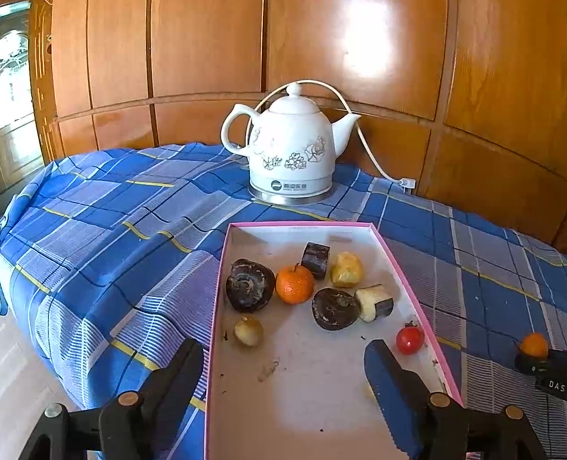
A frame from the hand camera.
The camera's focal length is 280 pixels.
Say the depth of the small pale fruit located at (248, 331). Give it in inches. It's 8.6 in away.
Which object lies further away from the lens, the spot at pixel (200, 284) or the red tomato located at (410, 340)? The spot at pixel (200, 284) sits farther back.
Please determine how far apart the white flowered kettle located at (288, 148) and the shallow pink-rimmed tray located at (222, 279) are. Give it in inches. Somewhere around 9.4 in.
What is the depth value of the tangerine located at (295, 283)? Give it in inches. Looks like 10.2 in.
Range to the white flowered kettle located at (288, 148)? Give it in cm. That's 41.8 cm.
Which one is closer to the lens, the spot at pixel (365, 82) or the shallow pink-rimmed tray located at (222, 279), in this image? The shallow pink-rimmed tray located at (222, 279) is nearer.
